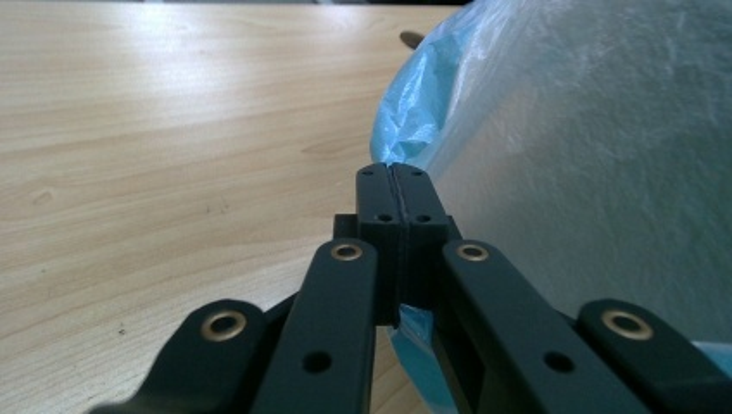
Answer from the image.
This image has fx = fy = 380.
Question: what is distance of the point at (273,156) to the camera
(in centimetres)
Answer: 26.9 centimetres

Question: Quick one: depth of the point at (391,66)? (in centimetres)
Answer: 39.9 centimetres

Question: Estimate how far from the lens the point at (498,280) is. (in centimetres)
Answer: 6.9 centimetres

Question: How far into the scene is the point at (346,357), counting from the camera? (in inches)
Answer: 2.0 inches

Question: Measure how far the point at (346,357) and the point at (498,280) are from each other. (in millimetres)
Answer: 33 millimetres

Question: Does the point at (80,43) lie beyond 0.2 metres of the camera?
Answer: yes

